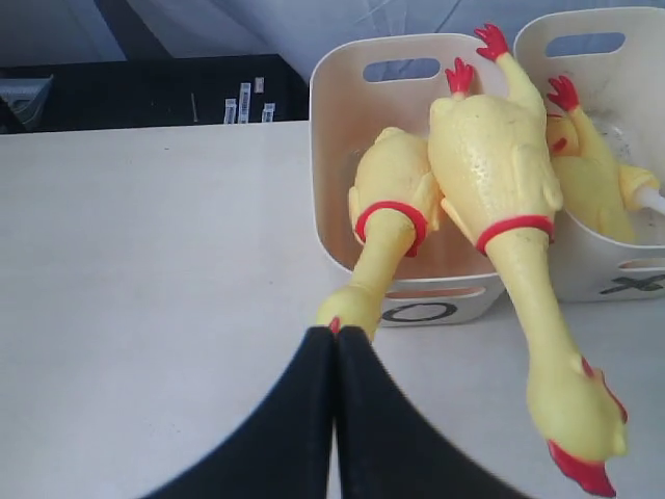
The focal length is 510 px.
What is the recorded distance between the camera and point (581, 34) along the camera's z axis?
49.8 cm

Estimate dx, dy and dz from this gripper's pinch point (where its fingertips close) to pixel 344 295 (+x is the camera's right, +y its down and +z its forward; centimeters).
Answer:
(0.7, 1.2, 19.8)

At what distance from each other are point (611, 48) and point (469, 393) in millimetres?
385

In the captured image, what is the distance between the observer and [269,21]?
2.376 feet

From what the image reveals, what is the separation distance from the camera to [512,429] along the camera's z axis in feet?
1.474

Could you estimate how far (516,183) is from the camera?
0.347 meters

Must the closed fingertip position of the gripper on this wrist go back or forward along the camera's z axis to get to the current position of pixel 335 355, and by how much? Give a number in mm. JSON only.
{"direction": "back", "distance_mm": 19}

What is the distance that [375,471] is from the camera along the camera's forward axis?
6.4cm

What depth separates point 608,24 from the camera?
0.494 m

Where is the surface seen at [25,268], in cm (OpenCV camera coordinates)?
(-32.8, 4.6, 55.4)

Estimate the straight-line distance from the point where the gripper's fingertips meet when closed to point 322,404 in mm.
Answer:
36

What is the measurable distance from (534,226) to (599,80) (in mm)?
300

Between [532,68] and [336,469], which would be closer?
[336,469]

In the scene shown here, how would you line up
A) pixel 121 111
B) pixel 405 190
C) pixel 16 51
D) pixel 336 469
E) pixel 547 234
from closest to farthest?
pixel 336 469
pixel 547 234
pixel 405 190
pixel 121 111
pixel 16 51

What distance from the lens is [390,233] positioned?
0.372 m

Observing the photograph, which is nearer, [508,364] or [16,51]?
[508,364]

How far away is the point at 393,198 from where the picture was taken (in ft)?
1.304

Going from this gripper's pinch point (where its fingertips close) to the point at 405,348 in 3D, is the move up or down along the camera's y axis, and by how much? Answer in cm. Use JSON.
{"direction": "down", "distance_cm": 8.5}

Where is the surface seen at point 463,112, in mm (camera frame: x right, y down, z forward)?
(98, -83, 378)

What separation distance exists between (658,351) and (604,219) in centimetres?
14.5

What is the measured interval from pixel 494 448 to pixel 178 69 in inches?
31.77

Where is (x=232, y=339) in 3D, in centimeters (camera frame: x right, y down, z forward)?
(-9.7, 11.1, 50.2)

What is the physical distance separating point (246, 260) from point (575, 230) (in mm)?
315

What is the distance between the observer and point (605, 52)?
0.541 metres

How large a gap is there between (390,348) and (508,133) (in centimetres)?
23.3

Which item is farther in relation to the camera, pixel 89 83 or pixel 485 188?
pixel 89 83

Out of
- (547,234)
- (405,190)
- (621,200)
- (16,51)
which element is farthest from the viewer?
(16,51)
